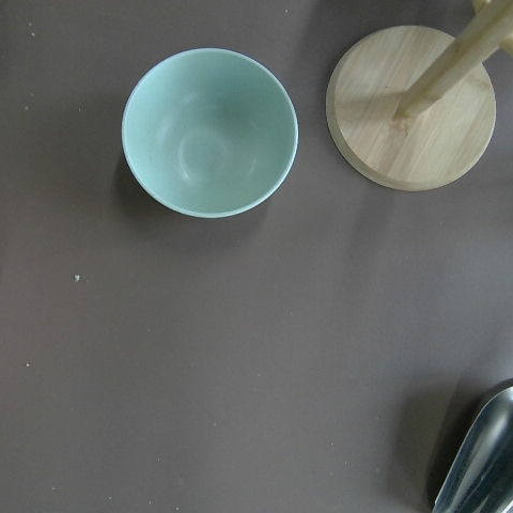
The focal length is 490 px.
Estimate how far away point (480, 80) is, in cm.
43.6
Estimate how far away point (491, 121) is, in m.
0.434
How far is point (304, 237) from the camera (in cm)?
42.8
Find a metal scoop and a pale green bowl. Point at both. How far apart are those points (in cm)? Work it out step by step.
Metal scoop: pixel (509, 464), depth ≈ 39.3 cm
Pale green bowl: pixel (210, 130), depth ≈ 42.4 cm
Gap in the image plane ≈ 36.4 cm
Depth gap = 42.4 − 39.3 = 3.1 cm
Distance = √(gap in the image plane² + depth gap²) = √(36.4² + 3.1²) = 36.5 cm
